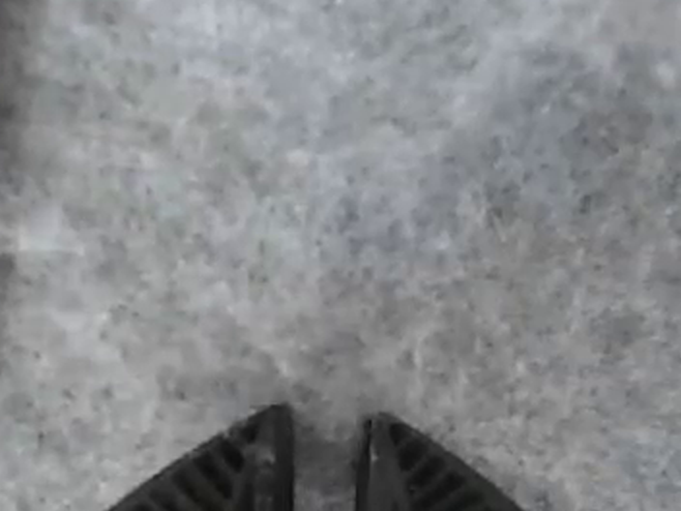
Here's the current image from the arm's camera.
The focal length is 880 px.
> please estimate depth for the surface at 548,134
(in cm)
~11.0 cm
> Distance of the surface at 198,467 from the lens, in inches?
~4.1 in
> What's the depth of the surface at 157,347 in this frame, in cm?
~11.4 cm
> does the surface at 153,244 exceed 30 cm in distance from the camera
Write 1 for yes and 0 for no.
0
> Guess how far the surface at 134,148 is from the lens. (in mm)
~108 mm
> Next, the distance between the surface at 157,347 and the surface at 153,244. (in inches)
~0.5 in
